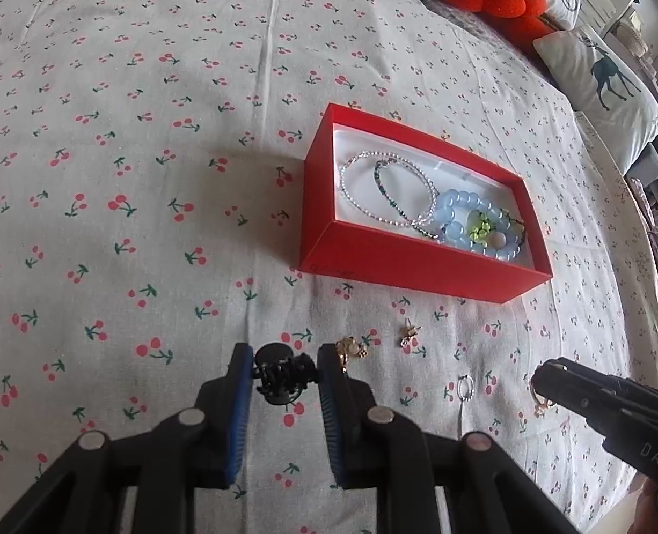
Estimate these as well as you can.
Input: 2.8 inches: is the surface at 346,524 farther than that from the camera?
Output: Yes.
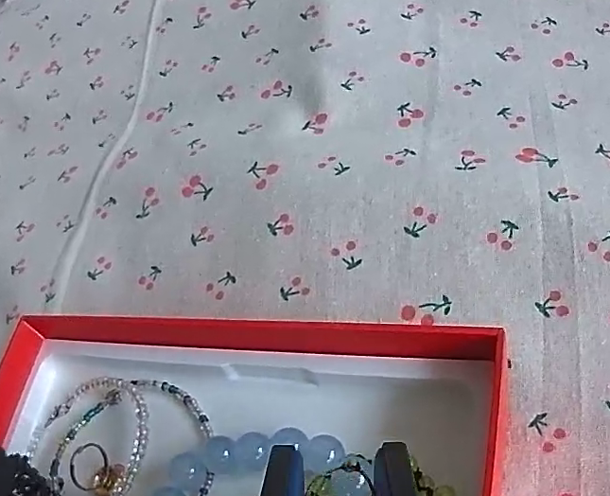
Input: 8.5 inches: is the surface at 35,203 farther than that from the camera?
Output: Yes.
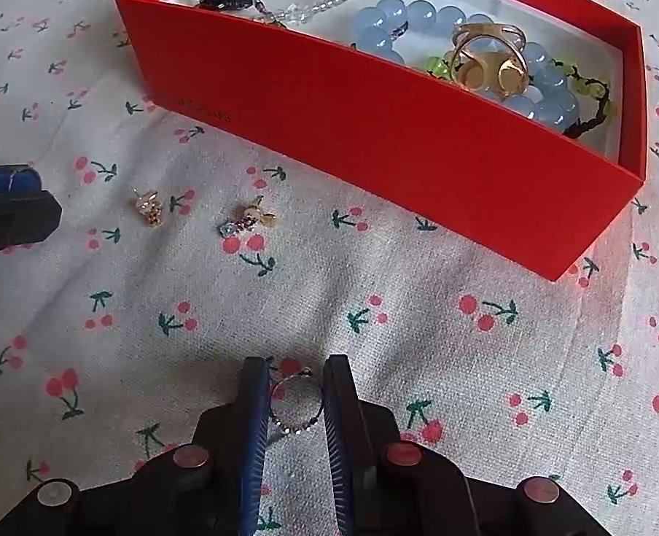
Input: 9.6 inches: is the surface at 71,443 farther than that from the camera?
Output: No.
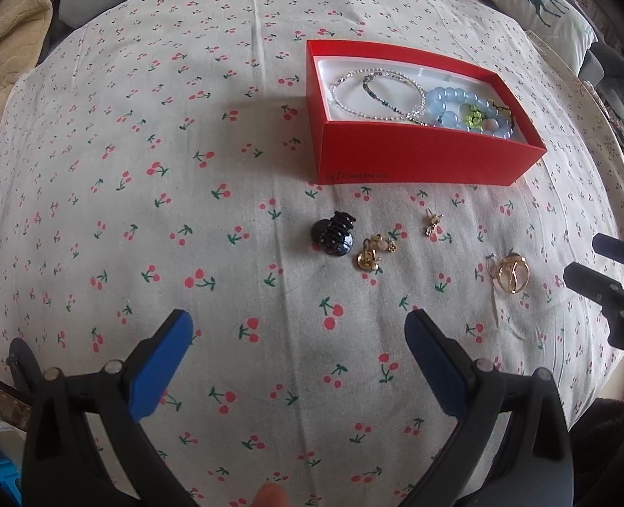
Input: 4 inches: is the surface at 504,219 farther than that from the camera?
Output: Yes.
